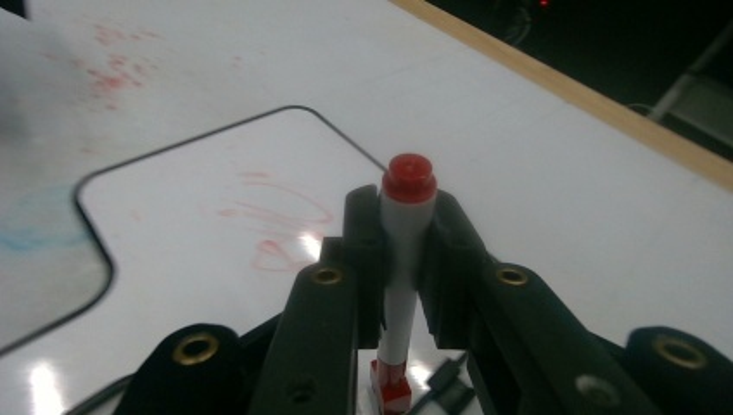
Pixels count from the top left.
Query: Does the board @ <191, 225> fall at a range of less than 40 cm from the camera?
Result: yep
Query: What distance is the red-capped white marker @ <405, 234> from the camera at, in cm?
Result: 8.7 cm
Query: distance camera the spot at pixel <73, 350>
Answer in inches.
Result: 5.9 in
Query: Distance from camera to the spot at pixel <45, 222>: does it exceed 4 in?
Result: yep
